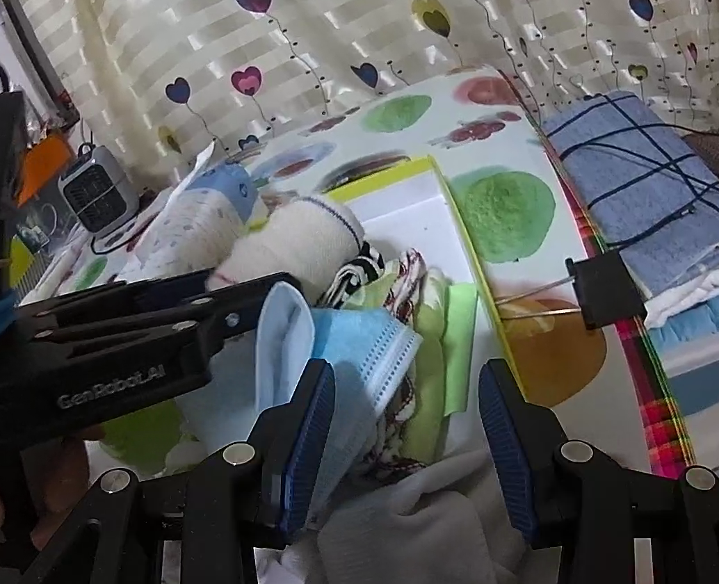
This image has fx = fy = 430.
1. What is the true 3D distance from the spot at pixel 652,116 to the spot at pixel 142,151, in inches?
I get 35.0 in.
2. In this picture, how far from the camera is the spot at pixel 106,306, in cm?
Roughly 17.5 cm from the viewpoint.
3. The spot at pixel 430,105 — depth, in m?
I'd estimate 0.435 m.
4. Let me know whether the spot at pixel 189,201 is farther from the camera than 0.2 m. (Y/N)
Y
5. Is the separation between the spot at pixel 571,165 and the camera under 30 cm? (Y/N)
N
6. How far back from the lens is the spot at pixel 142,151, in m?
Roughly 0.701 m.
